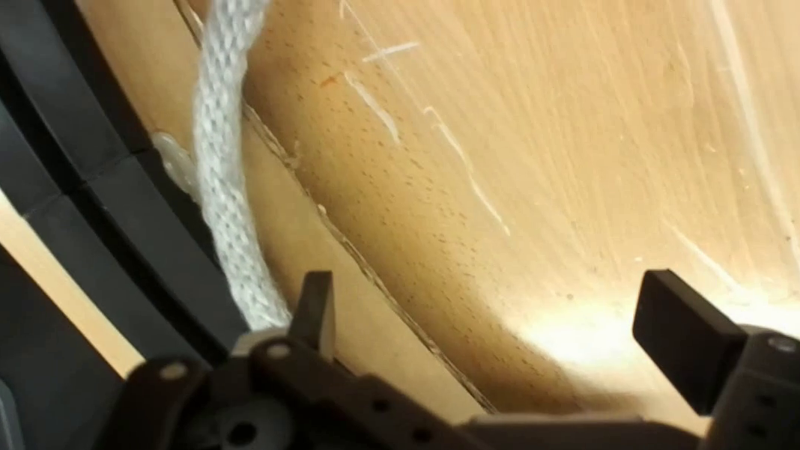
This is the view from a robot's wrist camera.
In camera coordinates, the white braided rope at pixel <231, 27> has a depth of 21.4 cm.
